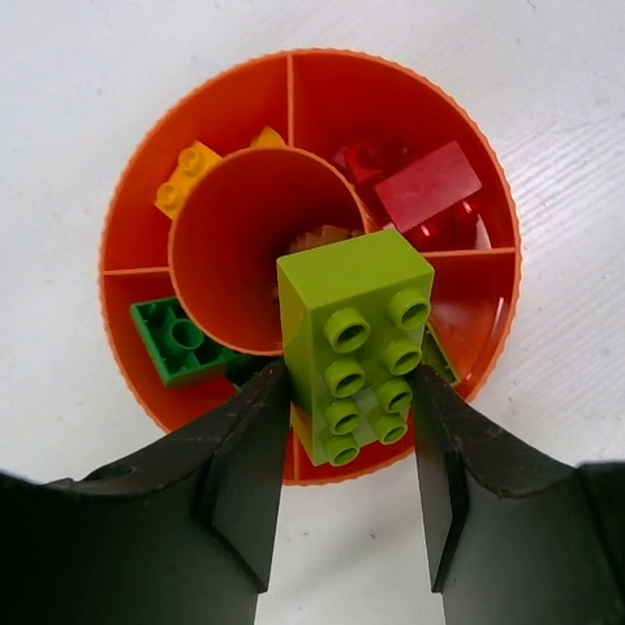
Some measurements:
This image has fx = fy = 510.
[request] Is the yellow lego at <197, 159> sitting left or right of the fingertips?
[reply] left
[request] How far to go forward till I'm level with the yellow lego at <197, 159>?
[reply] 8.9 centimeters
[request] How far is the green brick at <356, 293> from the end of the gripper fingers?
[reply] 4.8 centimeters
